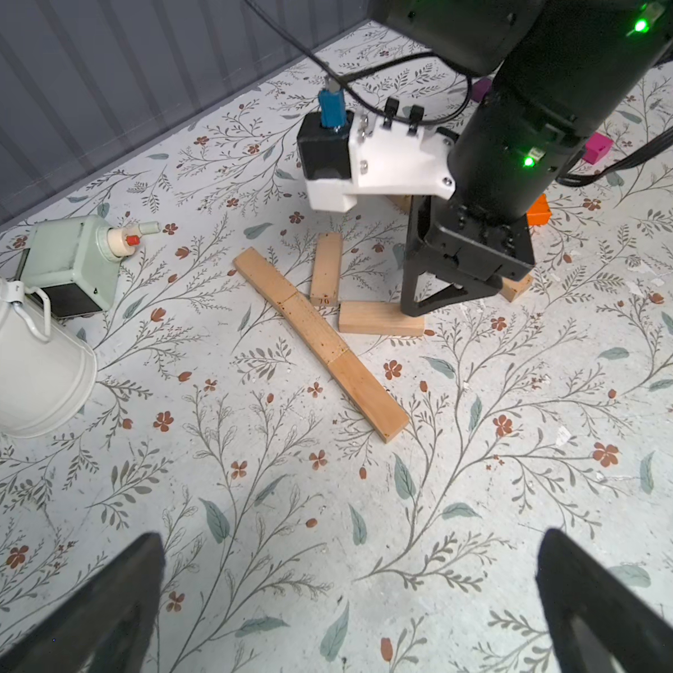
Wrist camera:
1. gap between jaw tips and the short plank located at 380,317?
25 centimetres
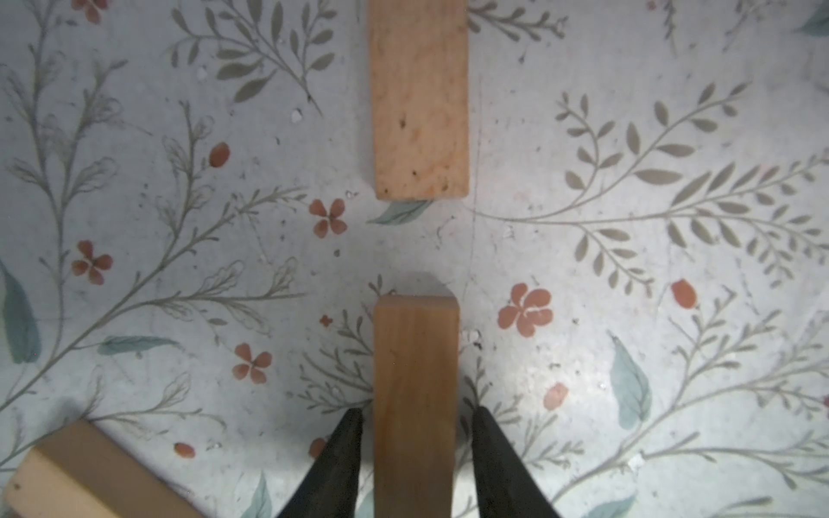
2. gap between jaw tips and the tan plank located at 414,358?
3 centimetres
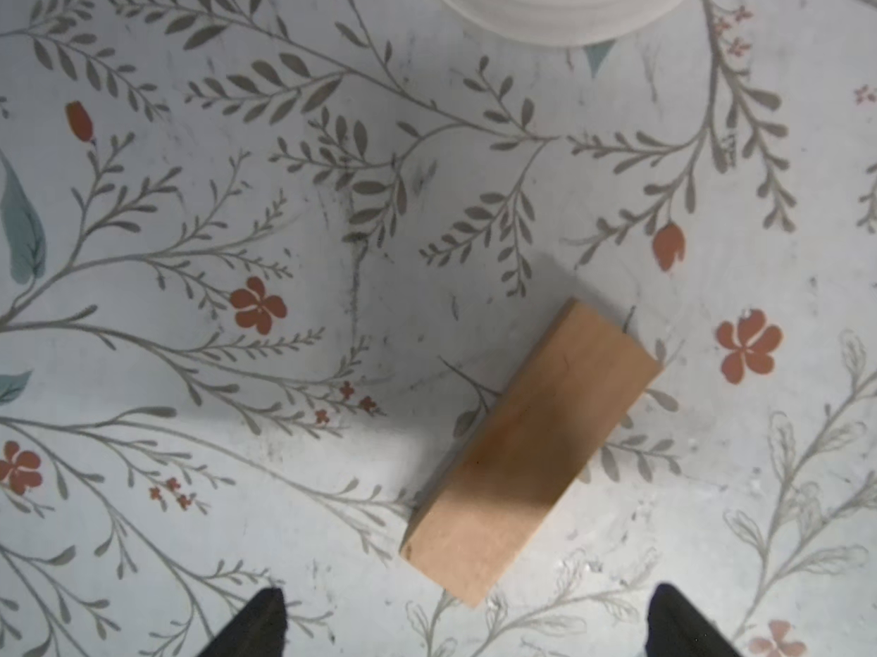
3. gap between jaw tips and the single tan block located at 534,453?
4 centimetres
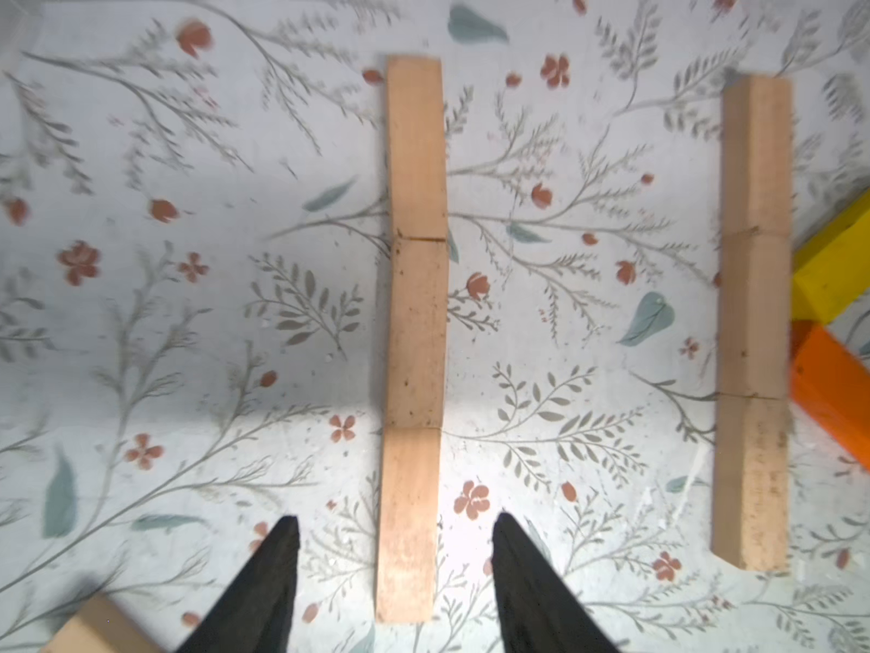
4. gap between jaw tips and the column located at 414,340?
7 centimetres
